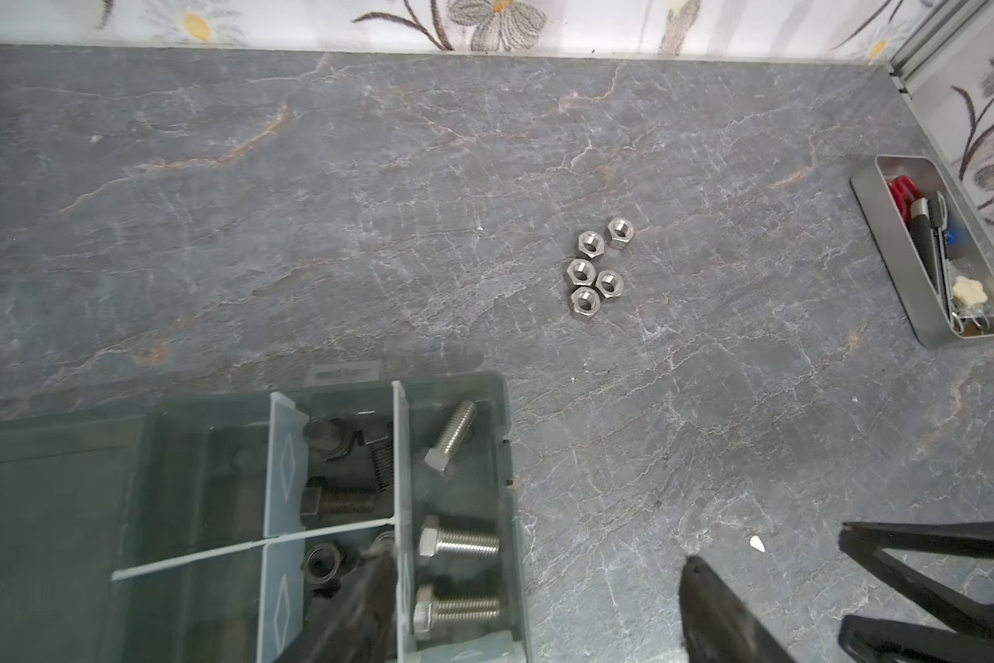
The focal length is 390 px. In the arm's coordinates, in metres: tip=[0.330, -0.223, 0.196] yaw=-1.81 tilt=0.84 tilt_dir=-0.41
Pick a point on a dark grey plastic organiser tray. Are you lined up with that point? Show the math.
Dark grey plastic organiser tray: at (205, 588)
Spot straight below the gripper: (481, 533)
Offset right in the picture ≈ -0.158 m
Offset up in the picture ≈ -0.026 m
Picture right, in the arm's axes = (cos(yaw), sin(yaw)) = (cos(-1.81), sin(-1.81)) = (-0.237, -0.972)
Picture up, in the arm's axes = (-sin(yaw), cos(yaw)) = (0.972, -0.237)
Move = offset right · picture right + offset up · picture up = -0.158 · (-0.237, -0.972) + (-0.026) · (0.972, -0.237) = (0.012, 0.160) m
New position = tip + move = (0.330, -0.223) + (0.012, 0.160) = (0.342, -0.063) m
Length of the move = √(0.012² + 0.160²) = 0.160 m
Lined up (within 0.02 m)? 0.160 ≥ 0.02, so no
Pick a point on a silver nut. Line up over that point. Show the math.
Silver nut: at (593, 245)
Spot straight below the gripper: (481, 533)
Offset right in the picture ≈ 0.091 m
Offset up in the picture ≈ 0.219 m
Picture right, in the arm's axes = (cos(yaw), sin(yaw)) = (cos(-1.81), sin(-1.81)) = (-0.237, -0.972)
Picture up, in the arm's axes = (-sin(yaw), cos(yaw)) = (0.972, -0.237)
Move = offset right · picture right + offset up · picture up = 0.091 · (-0.237, -0.972) + 0.219 · (0.972, -0.237) = (0.191, -0.140) m
New position = tip + move = (0.330, -0.223) + (0.191, -0.140) = (0.521, -0.363) m
Length of the move = √(0.191² + (-0.140)²) = 0.237 m
Lined up before the move (within 0.02 m)? 0.237 ≥ 0.02, so no
